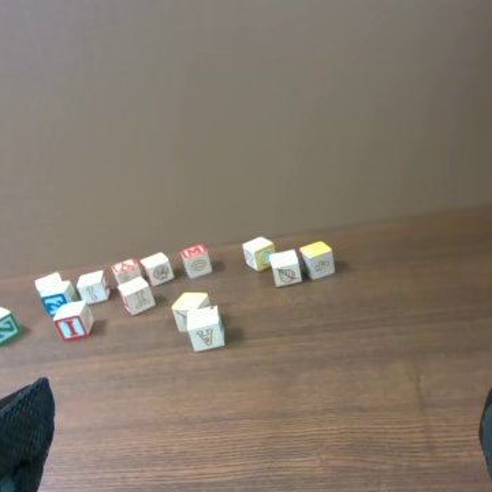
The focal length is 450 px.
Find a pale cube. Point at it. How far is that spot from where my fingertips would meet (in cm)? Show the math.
Where the fingertips would meet: pixel (266, 407), depth ≈ 9.5 cm
Pale cube: pixel (282, 260), depth ≈ 51.0 cm
Ahead = object depth - fingertip depth = 51.0 - 9.5 = 41.5 cm
Right of the fingertips ≈ 1.7 cm
Down from the fingertips ≈ -1.7 cm
Distance = √(ahead² + right² + down²) = √(41.5² + 1.7² + (-1.7)²) = 41.6 cm
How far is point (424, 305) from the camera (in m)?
0.43
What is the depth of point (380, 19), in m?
0.52
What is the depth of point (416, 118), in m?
0.56
